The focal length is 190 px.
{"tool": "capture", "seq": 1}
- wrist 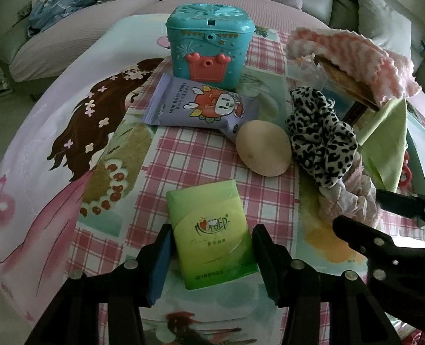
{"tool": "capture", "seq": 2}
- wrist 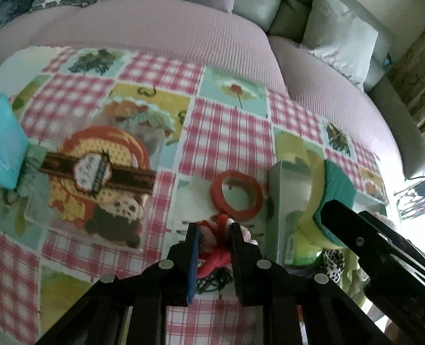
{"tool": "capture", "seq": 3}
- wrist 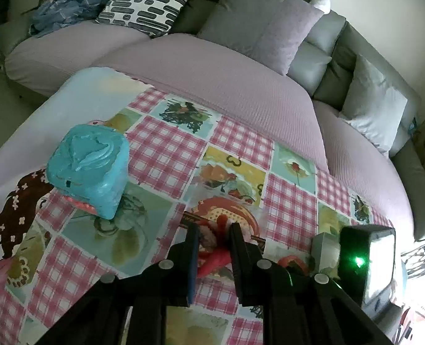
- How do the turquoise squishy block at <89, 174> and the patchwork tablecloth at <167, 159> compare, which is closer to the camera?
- The turquoise squishy block
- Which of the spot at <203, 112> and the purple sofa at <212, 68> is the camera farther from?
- The purple sofa at <212, 68>
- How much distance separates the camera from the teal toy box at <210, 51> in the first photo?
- 15.1 centimetres
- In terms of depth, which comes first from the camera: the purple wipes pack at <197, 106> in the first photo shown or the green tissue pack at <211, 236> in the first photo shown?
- The green tissue pack
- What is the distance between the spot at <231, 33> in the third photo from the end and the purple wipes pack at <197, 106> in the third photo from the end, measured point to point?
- 7.4 centimetres
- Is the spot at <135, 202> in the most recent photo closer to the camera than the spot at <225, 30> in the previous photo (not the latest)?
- Yes
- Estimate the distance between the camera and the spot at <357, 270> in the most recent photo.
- 9.3 centimetres
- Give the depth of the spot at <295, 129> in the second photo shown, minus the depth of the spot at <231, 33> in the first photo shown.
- 16.9 centimetres
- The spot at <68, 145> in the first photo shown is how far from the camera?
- 15.0 centimetres
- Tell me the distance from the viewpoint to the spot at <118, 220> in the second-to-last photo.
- 10.9 centimetres
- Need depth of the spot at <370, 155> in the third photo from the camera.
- 60.6 centimetres
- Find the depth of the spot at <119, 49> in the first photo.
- 23.6 centimetres
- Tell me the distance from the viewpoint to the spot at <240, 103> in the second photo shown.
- 28.1 centimetres
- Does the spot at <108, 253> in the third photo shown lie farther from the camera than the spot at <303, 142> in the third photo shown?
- No
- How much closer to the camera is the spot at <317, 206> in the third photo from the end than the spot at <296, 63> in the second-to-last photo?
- 36.5 centimetres
